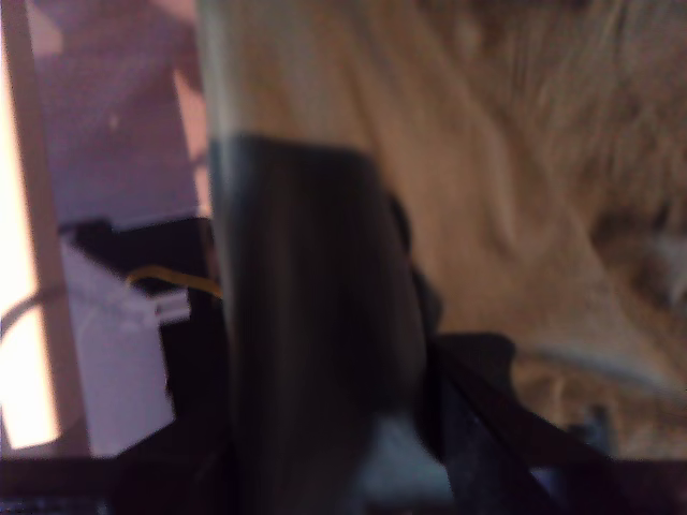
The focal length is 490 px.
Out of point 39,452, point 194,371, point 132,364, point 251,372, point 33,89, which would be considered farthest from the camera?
point 194,371

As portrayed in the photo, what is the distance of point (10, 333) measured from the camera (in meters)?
0.142

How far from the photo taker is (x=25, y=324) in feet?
0.472

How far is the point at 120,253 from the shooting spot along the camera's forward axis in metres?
0.789

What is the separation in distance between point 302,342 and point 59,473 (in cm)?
5.2

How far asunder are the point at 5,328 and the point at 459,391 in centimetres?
12.9

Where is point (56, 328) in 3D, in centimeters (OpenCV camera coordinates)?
(-9.0, 2.2, 15.0)

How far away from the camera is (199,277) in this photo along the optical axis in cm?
79.2

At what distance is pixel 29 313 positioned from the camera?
0.145 metres

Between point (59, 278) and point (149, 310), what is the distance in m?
0.619

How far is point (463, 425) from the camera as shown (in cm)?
10.2

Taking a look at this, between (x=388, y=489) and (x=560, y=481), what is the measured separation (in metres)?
0.053

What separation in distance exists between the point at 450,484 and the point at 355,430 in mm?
28

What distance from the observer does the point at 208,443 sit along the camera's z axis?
0.273 feet

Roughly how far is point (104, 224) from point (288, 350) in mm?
798

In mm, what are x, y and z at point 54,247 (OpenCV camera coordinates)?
(-96, -3, 159)

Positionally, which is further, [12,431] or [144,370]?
[144,370]

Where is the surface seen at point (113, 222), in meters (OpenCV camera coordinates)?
(-0.384, -0.057, 0.797)

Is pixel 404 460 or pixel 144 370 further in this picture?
pixel 144 370

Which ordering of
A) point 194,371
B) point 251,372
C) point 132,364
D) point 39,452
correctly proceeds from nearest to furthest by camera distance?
point 251,372, point 39,452, point 132,364, point 194,371

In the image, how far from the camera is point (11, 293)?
145 mm

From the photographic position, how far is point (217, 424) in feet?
0.293

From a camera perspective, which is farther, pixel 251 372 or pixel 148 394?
pixel 148 394
